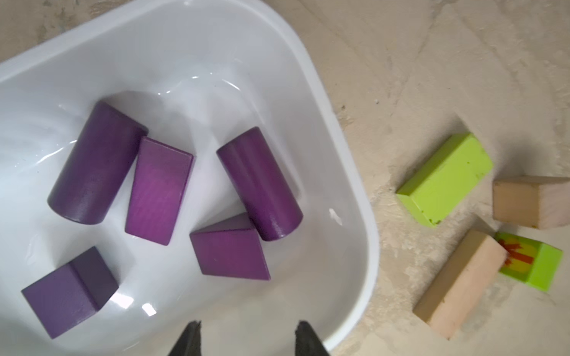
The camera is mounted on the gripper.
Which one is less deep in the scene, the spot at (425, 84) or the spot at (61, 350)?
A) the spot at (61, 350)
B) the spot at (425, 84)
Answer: A
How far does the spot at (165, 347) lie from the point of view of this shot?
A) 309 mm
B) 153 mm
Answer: B
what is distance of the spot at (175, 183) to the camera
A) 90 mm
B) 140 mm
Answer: B
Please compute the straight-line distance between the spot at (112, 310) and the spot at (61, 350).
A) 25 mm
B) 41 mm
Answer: B
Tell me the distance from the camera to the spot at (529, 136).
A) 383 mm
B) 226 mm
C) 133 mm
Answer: B
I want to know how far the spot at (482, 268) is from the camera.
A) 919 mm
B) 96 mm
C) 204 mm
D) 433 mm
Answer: C
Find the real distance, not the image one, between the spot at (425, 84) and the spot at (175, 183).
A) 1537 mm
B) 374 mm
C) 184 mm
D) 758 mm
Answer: C
